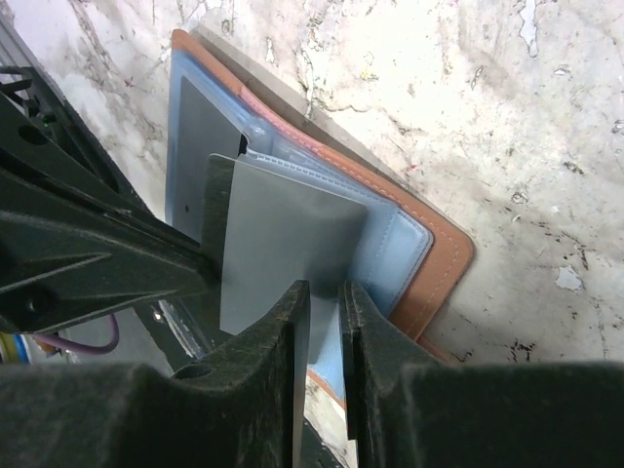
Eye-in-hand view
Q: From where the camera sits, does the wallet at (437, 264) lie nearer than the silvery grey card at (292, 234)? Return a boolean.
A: True
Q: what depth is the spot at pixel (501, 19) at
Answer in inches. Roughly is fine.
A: Roughly 4 inches.
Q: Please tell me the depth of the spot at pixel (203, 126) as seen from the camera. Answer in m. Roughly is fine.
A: Depth: 0.18 meters.
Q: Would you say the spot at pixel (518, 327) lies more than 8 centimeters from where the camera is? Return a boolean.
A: True
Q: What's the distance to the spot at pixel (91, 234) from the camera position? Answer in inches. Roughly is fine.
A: Approximately 6 inches.
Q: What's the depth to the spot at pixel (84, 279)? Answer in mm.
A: The depth is 163 millimeters.
